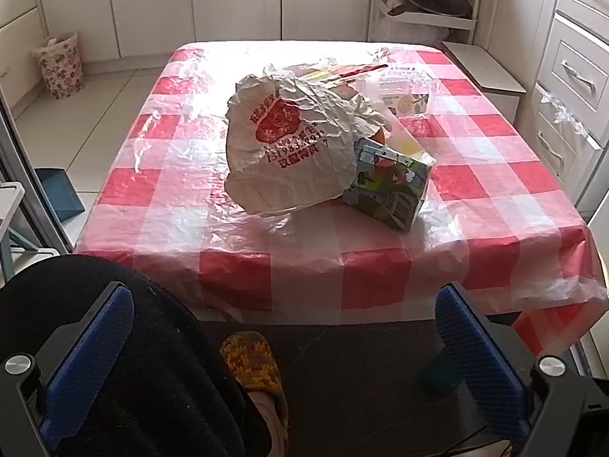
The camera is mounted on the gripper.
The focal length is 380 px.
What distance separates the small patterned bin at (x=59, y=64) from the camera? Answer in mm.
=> Roughly 1363mm from the viewpoint.
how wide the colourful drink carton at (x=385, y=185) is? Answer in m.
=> Looks like 0.060m.
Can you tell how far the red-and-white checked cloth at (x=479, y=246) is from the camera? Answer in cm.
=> It's 29.0cm away.
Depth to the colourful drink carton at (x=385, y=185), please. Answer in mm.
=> Maybe 299mm.
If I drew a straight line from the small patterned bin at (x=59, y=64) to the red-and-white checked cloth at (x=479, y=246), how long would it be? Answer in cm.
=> They're about 165.2cm apart.
